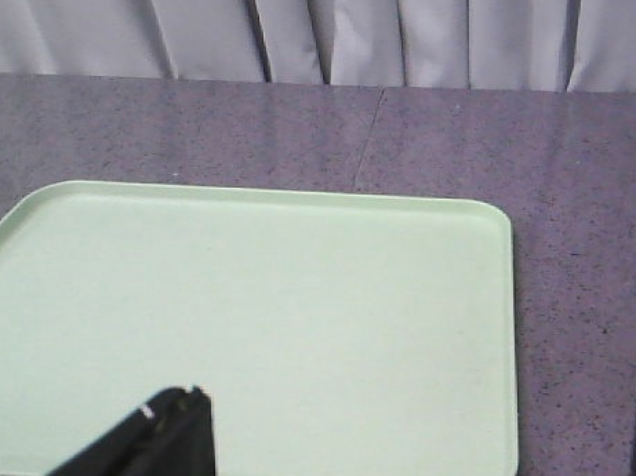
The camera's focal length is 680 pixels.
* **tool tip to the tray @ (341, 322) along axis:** 28.3 centimetres
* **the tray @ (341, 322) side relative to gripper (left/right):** Left
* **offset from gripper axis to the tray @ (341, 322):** Left 4.5 centimetres / down 12.4 centimetres
